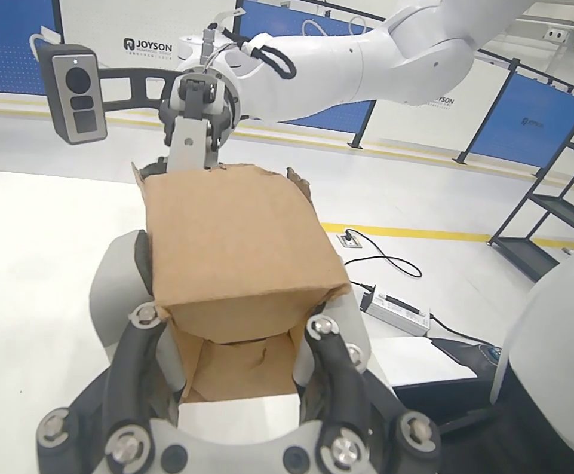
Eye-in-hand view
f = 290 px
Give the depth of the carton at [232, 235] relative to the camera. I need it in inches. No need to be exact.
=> Roughly 4 in.
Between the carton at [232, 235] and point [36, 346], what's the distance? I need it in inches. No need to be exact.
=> Roughly 11 in.
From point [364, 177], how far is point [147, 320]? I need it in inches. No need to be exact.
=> Roughly 109 in.
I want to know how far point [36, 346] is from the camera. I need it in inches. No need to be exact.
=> Roughly 9 in.
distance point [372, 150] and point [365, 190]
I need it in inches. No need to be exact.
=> Roughly 45 in.
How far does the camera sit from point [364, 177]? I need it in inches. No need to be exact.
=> Roughly 106 in.
